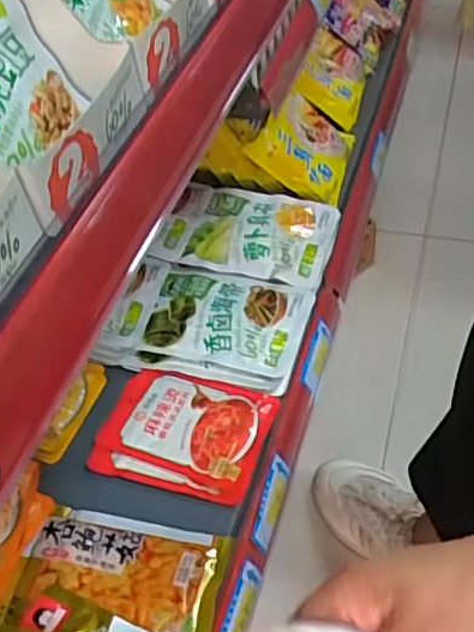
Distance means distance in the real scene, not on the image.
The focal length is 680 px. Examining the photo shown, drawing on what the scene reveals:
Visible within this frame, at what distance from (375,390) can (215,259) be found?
306 mm

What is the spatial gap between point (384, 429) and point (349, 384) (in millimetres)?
78

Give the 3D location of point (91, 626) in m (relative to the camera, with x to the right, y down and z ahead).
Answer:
(-0.119, 0.256, 0.558)

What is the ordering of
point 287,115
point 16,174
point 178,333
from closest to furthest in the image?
1. point 16,174
2. point 178,333
3. point 287,115

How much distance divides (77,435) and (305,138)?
1.572ft

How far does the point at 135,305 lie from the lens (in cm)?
78.1

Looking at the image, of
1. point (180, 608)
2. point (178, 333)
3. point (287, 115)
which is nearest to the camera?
point (180, 608)

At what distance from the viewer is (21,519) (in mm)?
627

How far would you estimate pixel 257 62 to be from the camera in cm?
64.1

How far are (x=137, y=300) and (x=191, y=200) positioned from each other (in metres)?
0.165

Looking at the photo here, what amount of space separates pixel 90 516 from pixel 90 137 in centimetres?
41.1

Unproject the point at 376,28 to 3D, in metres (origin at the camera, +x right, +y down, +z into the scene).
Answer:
(0.229, -0.472, 1.113)

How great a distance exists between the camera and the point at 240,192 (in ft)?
2.875

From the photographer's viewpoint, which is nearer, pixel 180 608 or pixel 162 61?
pixel 162 61

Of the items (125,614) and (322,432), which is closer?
(125,614)

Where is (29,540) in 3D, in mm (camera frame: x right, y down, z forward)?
(-190, 206, 621)

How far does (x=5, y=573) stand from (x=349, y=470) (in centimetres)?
39.6

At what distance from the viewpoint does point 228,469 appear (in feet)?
2.128

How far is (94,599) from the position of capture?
574mm

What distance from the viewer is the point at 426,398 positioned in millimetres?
942

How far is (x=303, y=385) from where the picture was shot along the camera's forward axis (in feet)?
2.366

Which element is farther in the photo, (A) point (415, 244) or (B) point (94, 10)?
(A) point (415, 244)

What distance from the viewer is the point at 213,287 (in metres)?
0.794
